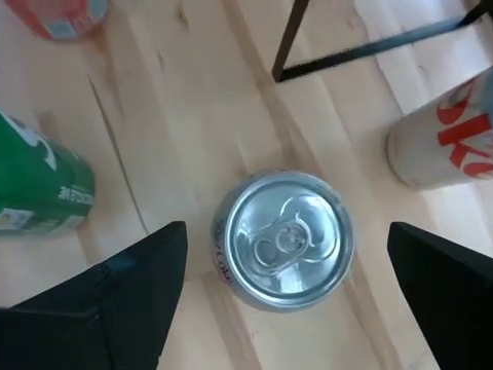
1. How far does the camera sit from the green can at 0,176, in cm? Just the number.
13.1
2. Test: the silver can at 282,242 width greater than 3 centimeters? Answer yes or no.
yes
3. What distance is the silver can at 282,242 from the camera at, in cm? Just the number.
13.4
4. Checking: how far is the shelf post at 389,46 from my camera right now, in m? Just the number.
0.293
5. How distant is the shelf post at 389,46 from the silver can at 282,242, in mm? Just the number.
238
